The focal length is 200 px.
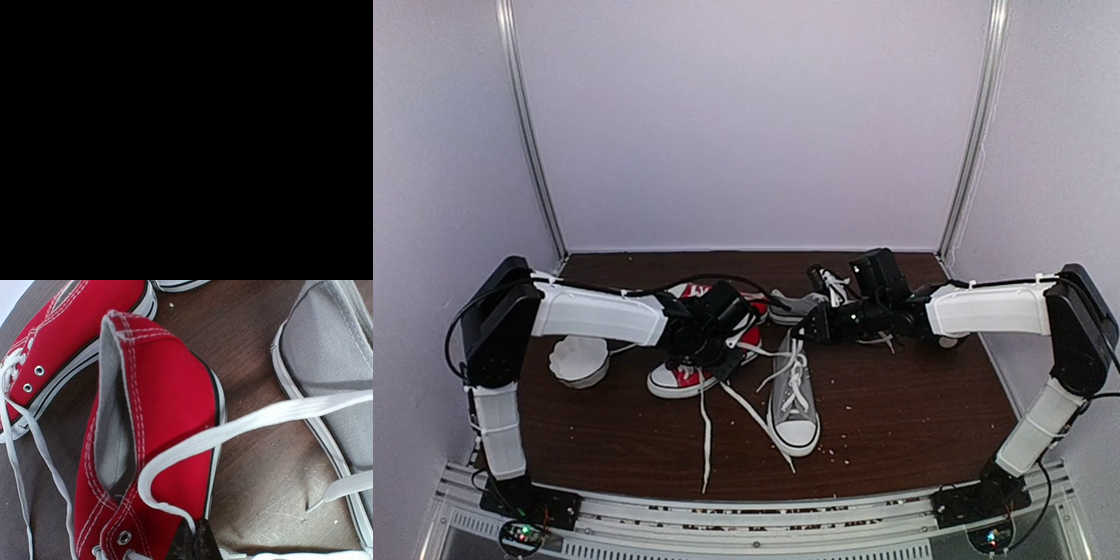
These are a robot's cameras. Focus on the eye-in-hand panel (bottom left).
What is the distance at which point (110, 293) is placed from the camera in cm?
9.8

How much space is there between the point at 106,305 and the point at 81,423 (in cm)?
9.6

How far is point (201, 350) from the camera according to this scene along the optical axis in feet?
0.438

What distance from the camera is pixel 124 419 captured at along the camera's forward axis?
7.5 centimetres

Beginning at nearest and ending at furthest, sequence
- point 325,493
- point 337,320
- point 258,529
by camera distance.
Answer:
point 337,320 → point 325,493 → point 258,529

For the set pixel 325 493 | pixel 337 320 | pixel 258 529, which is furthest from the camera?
pixel 258 529

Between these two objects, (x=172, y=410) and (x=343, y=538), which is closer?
(x=172, y=410)

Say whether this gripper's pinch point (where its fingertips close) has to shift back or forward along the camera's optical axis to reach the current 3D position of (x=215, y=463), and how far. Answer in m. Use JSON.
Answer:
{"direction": "forward", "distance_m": 0.028}

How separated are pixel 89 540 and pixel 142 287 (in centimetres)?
15.7

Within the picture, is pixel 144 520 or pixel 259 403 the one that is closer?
pixel 144 520

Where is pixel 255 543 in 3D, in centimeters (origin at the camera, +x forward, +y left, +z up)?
(11.6, -4.5, -8.2)

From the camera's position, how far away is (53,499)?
15.0 cm

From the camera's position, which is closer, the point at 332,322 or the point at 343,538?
the point at 332,322

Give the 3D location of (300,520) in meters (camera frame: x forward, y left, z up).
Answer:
(0.111, -0.076, -0.066)

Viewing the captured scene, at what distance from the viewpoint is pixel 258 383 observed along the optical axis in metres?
0.124

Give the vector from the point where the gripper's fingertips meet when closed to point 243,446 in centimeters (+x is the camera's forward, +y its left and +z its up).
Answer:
(3.0, -3.2, 3.9)

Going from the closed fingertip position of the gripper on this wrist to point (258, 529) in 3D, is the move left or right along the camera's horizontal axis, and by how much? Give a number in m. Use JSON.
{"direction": "right", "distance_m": 0.045}

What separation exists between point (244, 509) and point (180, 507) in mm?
57

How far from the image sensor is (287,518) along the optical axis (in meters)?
0.113

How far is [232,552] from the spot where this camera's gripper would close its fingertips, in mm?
53

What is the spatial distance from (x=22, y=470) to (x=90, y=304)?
0.630ft

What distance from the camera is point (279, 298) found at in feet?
0.413

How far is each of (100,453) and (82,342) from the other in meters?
0.093

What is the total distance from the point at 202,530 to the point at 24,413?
0.545 ft

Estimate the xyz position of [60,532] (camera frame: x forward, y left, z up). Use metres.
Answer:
(0.146, 0.131, -0.106)

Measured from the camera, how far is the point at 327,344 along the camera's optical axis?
2.74 inches

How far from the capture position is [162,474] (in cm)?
7.8
